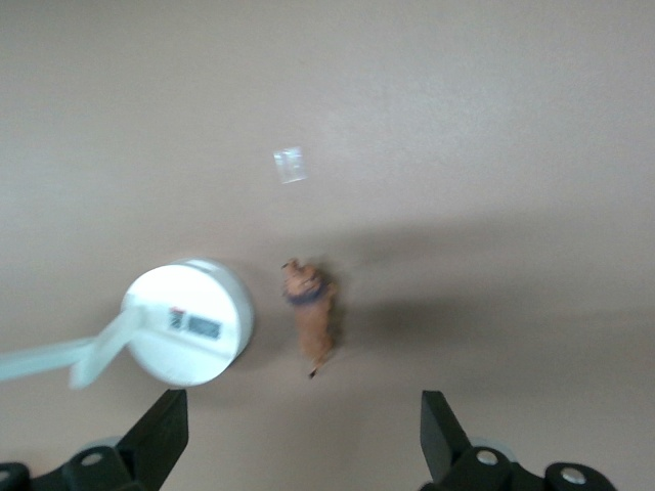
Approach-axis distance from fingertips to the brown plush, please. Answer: 14.2 cm
